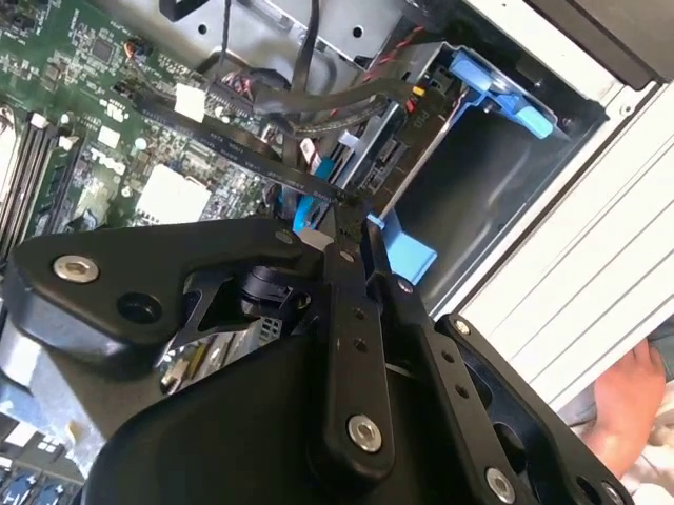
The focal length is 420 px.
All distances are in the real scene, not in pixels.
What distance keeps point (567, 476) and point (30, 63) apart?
0.36 meters

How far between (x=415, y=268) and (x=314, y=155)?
9.9cm

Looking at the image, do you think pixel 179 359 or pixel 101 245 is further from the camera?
pixel 179 359

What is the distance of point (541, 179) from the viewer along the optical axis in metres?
0.18

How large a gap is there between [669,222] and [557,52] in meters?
0.30

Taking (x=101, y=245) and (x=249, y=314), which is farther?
(x=249, y=314)

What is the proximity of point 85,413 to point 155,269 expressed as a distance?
0.089ft

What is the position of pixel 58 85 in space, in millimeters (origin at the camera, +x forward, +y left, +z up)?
(286, 193, 115)

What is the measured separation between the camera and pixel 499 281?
382 millimetres

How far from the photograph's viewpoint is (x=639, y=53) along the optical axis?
142 mm

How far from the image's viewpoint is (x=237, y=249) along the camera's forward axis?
0.10m

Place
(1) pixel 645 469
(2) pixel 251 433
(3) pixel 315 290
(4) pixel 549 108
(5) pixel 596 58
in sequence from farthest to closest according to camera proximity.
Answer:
(1) pixel 645 469
(4) pixel 549 108
(5) pixel 596 58
(3) pixel 315 290
(2) pixel 251 433

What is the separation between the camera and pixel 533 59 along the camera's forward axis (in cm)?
14.9

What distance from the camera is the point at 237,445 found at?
0.06 metres

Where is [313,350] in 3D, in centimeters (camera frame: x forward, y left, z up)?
(8.6, 0.5, -2.0)

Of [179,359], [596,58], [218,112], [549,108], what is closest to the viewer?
[596,58]

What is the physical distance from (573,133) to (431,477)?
0.504 ft

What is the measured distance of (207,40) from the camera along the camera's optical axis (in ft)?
0.93

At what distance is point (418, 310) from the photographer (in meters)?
0.11

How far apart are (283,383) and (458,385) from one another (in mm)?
35

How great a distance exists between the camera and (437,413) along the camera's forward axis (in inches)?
3.07

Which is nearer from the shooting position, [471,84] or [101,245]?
[101,245]

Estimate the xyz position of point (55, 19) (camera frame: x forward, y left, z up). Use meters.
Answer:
(0.269, 0.183, 0.152)
